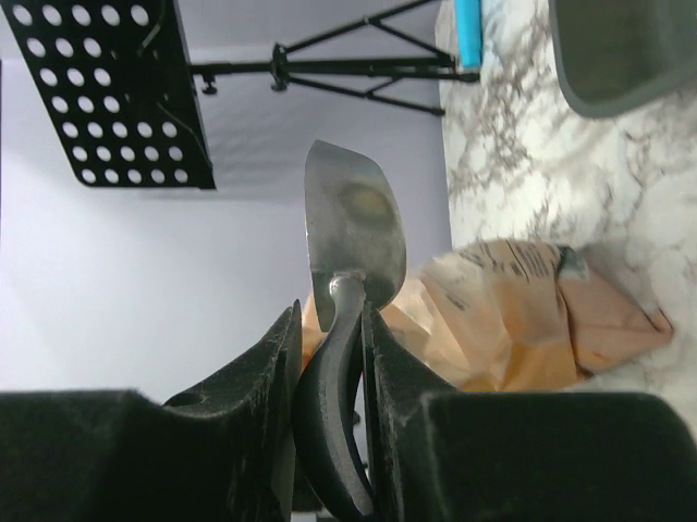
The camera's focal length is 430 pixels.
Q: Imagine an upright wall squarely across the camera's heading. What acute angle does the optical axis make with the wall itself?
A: 89 deg
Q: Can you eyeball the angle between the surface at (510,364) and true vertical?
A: 17 deg
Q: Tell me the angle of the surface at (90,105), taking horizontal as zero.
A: 82 deg
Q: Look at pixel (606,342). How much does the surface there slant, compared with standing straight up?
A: 32 deg
